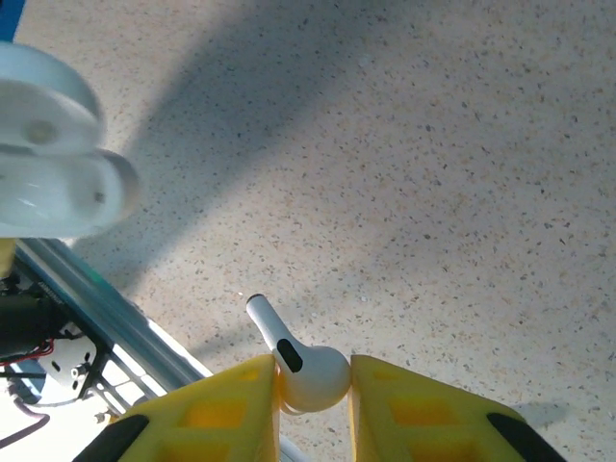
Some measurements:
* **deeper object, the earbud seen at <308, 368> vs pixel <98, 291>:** pixel <98, 291>
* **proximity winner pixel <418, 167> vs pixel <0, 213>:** pixel <0, 213>
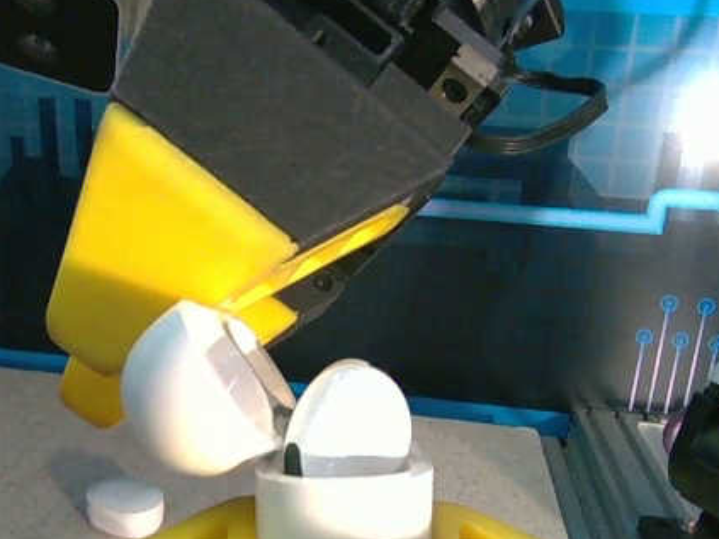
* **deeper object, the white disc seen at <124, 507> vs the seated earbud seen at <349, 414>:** the white disc
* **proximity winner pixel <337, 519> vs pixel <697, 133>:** pixel <337, 519>
